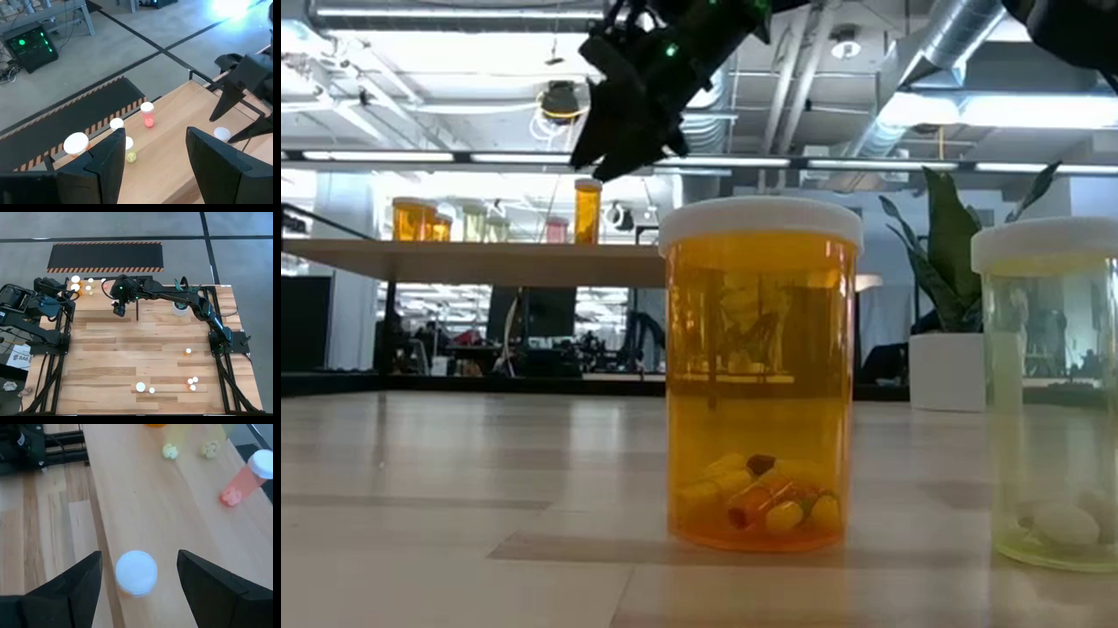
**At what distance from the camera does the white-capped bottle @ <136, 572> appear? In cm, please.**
11.5 cm

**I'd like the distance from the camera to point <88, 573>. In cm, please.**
7.5 cm

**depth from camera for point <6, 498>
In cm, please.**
35.3 cm

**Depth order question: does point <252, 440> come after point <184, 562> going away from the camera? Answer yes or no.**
yes

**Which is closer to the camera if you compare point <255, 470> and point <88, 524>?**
point <255, 470>

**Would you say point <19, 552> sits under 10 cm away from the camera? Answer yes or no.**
no

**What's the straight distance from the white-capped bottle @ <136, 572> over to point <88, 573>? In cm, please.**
4.5 cm

